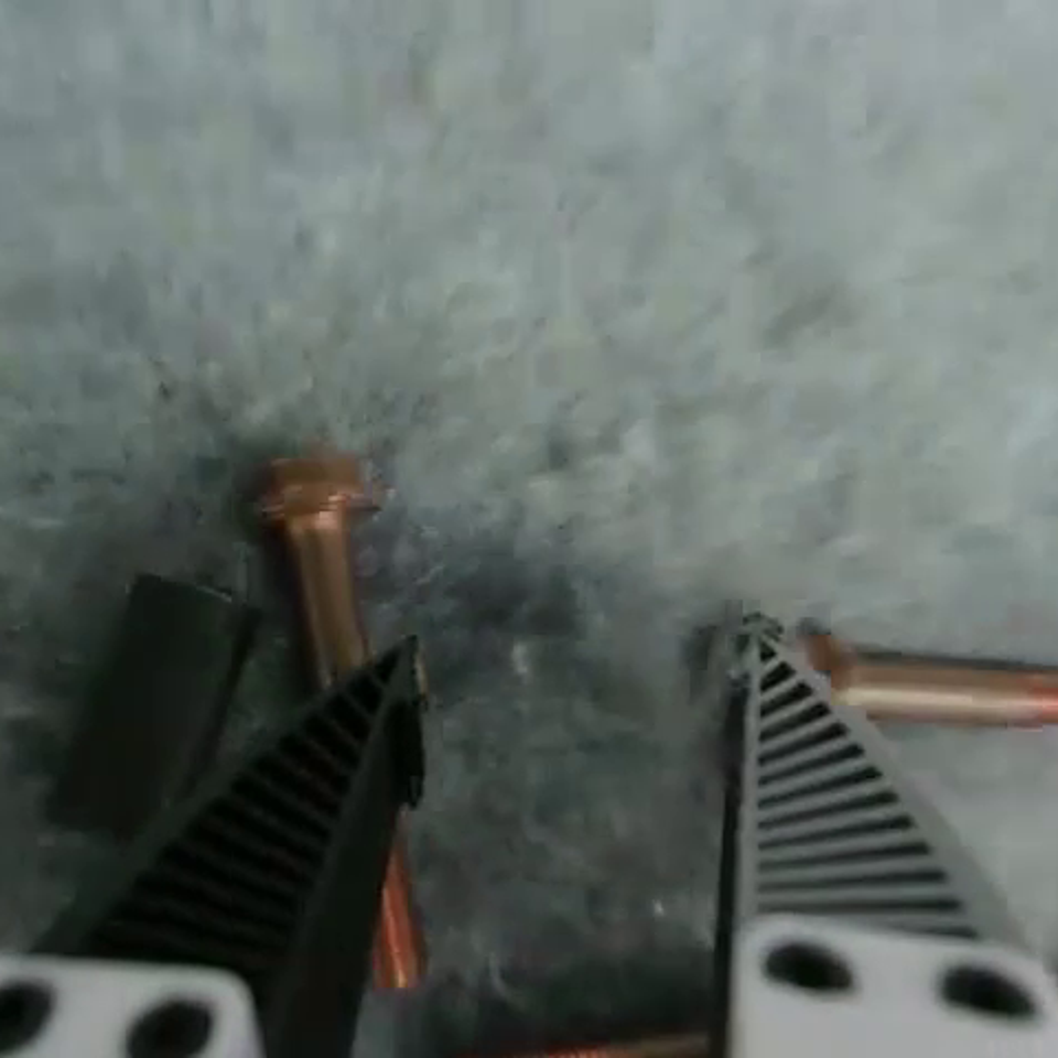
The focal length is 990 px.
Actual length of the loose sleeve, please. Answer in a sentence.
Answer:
I make the loose sleeve about 3.3 cm.
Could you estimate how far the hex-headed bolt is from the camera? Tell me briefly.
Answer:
Approximately 13.9 cm.
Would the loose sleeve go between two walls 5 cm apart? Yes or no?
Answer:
Yes
